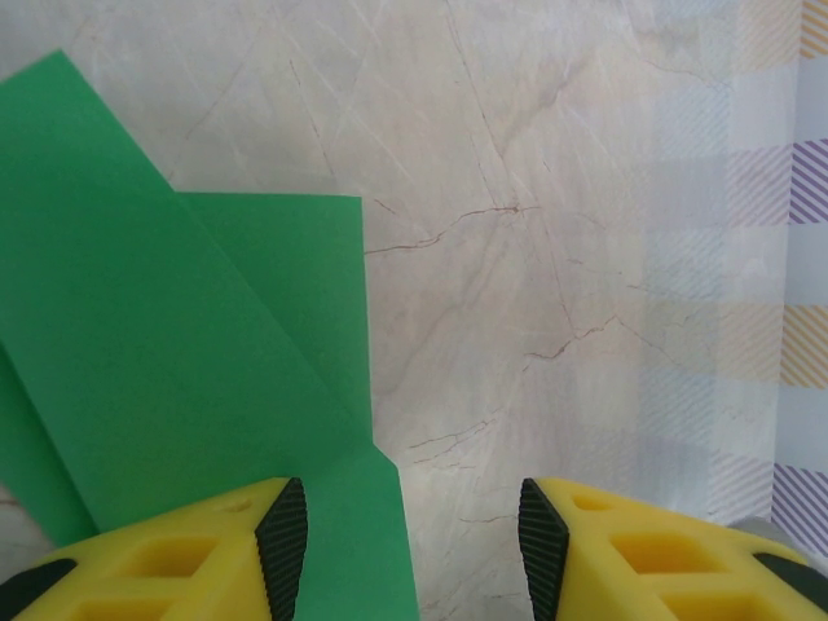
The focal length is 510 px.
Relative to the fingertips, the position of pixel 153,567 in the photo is lower.
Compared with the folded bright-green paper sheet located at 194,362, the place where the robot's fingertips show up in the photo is lower.
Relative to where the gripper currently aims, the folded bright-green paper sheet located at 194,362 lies 35 mm to the left and 29 mm up.
